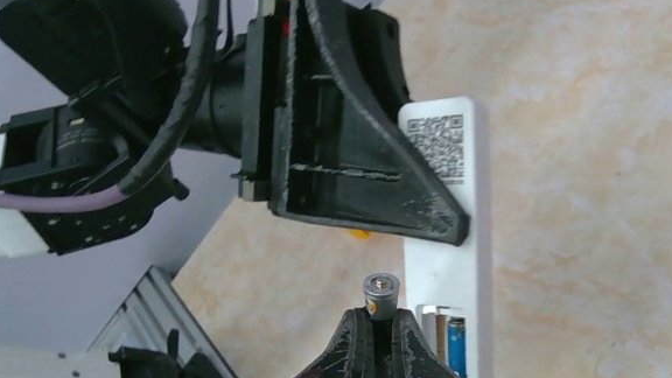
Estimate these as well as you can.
- end effector to the blue battery axial: 36 mm.
- the blue battery lateral offset: Right 30 mm.
